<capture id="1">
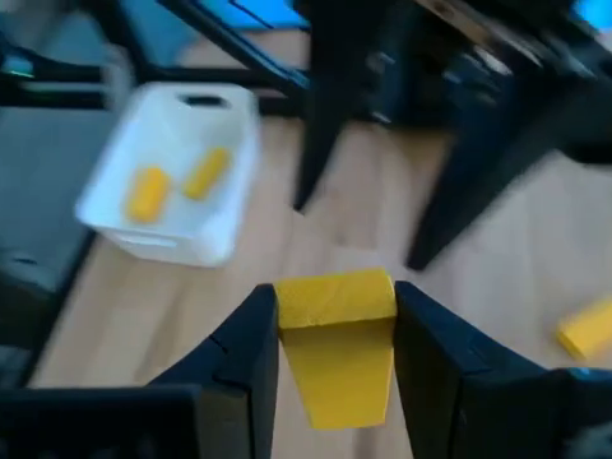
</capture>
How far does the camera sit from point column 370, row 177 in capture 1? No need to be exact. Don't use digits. forty-eight centimetres
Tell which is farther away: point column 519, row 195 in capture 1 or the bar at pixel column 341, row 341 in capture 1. point column 519, row 195 in capture 1
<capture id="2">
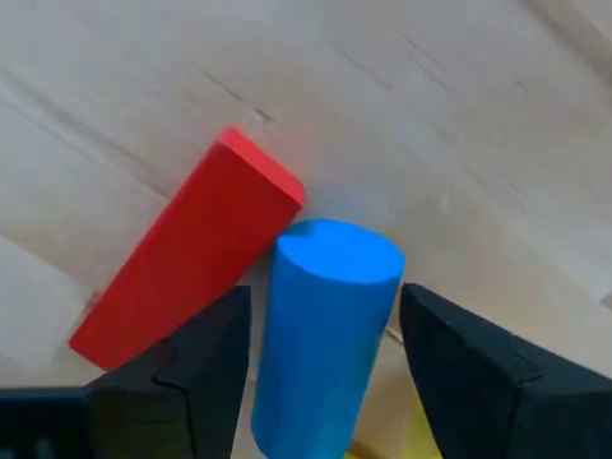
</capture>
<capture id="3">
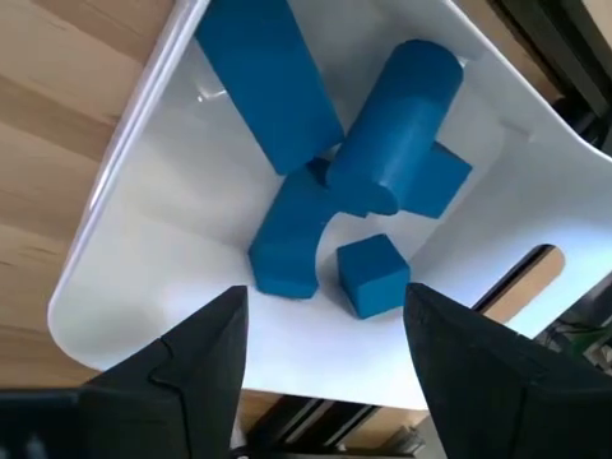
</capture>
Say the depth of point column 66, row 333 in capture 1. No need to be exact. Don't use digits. forty-one centimetres
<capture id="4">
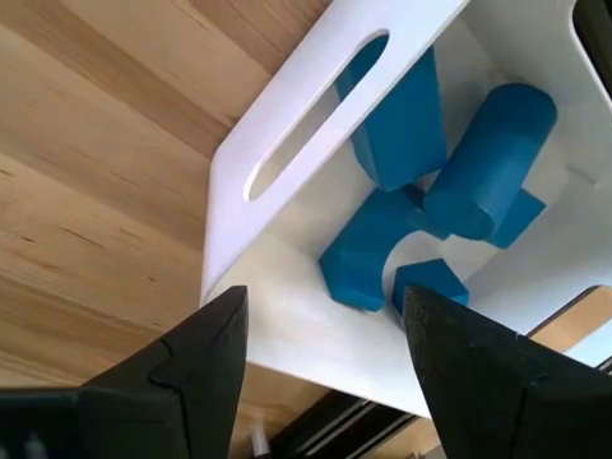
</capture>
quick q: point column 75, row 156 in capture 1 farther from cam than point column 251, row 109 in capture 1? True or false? true
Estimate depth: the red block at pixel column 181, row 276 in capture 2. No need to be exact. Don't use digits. ten centimetres
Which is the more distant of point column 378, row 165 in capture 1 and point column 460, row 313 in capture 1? point column 378, row 165 in capture 1
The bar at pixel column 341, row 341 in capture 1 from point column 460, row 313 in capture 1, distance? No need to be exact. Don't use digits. thirty-two centimetres
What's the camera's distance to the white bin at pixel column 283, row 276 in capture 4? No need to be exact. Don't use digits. nineteen centimetres
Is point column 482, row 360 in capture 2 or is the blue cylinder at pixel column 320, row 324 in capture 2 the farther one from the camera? the blue cylinder at pixel column 320, row 324 in capture 2
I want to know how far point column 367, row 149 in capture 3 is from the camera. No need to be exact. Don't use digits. fifteen centimetres
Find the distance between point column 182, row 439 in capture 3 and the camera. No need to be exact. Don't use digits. six centimetres
